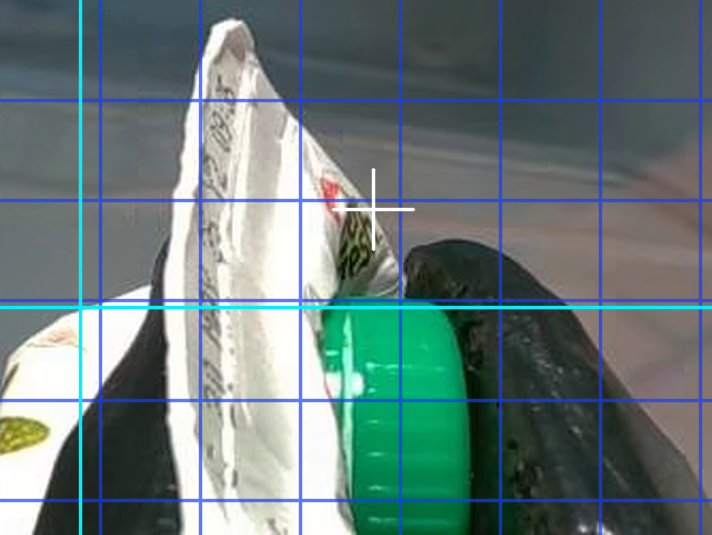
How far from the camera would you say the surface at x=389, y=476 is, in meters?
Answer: About 0.069m.
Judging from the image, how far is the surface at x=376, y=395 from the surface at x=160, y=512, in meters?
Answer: Roughly 0.020m.
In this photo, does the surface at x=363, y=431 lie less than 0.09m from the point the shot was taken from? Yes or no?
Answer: yes
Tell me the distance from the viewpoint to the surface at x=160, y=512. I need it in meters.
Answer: About 0.060m.
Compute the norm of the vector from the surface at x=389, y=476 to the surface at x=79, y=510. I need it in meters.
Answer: Roughly 0.023m in a straight line.
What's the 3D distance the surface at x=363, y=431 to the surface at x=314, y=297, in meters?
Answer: Roughly 0.014m.
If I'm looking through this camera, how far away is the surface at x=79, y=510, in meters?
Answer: 0.062m.
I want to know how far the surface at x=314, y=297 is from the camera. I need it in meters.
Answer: The depth is 0.078m.
